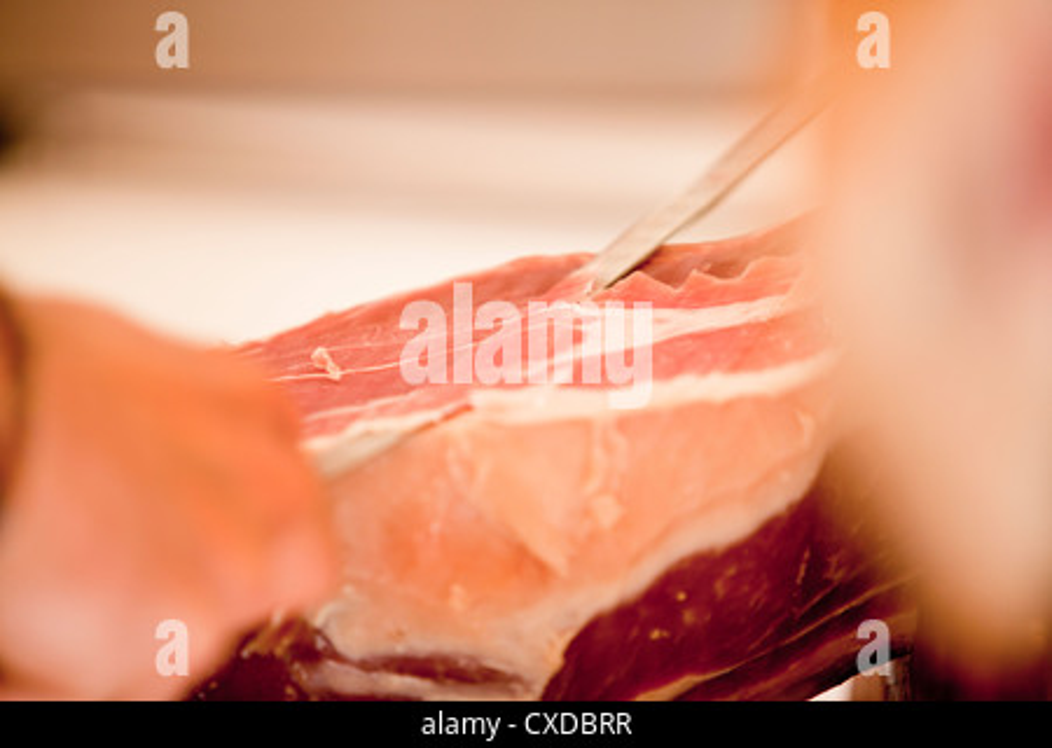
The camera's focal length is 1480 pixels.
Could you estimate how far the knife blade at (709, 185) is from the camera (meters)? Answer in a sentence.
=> The camera sees the knife blade at (709, 185) at a depth of 0.571 m.
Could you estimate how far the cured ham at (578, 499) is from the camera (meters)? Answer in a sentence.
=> The camera sees the cured ham at (578, 499) at a depth of 0.543 m.
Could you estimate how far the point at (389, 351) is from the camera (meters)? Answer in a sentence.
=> The camera sees the point at (389, 351) at a depth of 0.575 m.
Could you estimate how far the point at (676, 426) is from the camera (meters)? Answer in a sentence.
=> The camera sees the point at (676, 426) at a depth of 0.550 m.
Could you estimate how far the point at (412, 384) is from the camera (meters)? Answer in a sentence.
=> The camera sees the point at (412, 384) at a depth of 0.560 m.
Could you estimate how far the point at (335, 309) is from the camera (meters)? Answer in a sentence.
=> The camera sees the point at (335, 309) at a depth of 0.579 m.
